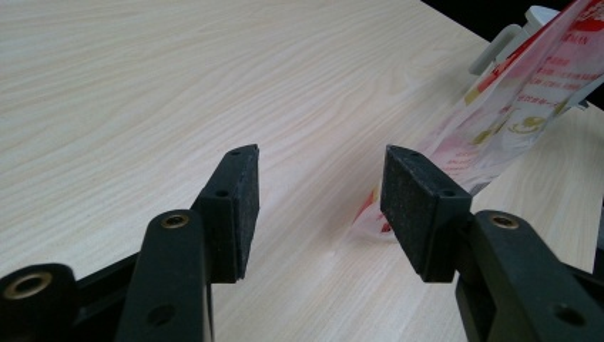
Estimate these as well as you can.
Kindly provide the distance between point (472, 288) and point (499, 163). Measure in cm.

13 cm

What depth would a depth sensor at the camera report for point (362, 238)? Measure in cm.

23 cm

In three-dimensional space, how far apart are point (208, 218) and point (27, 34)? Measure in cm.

31 cm

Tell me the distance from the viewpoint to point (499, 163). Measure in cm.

18 cm

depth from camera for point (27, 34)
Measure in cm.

26 cm

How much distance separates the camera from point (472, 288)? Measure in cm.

7 cm

